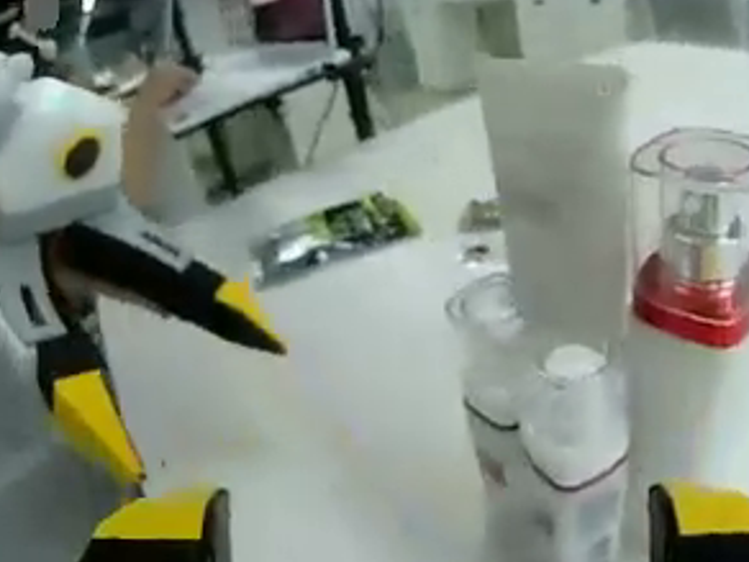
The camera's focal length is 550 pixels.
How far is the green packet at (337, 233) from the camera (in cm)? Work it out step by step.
Actual size ~ 15.6 cm
Opposite edges: (255, 262), (406, 210)
Apparent size = sqrt((406 - 255)**2 + (262 - 210)**2) = 160 px
Distance from the camera = focal length * actual size / apparent size = 550 * 15.6 / 160 = 53.6 cm
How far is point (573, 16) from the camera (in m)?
2.586
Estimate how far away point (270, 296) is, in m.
0.447
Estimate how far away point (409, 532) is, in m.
0.229
